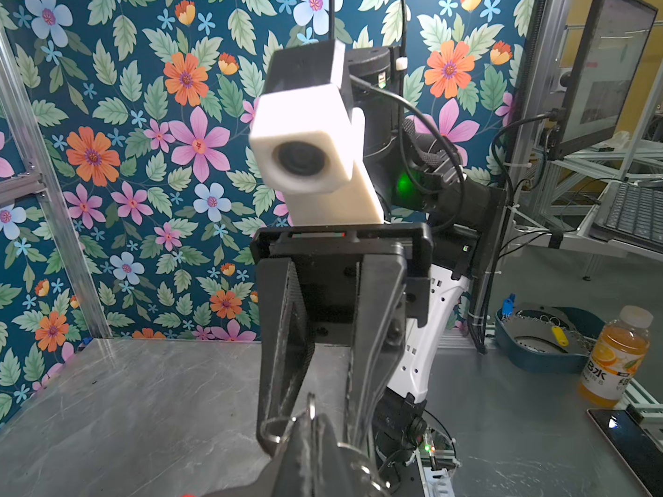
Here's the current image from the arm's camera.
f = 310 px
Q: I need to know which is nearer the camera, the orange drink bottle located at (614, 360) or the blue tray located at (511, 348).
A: The orange drink bottle.
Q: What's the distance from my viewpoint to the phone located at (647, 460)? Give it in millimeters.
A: ~559 mm.
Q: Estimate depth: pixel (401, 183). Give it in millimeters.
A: ~264 mm.
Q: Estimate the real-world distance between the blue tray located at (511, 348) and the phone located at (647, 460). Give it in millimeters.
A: ~255 mm.
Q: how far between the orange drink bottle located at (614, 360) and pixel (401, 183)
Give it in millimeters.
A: ~628 mm.
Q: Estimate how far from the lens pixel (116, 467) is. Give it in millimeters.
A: ~521 mm.
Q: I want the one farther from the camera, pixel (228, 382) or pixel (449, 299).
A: Pixel (228, 382).
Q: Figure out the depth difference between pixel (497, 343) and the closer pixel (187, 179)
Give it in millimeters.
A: ~107 mm.
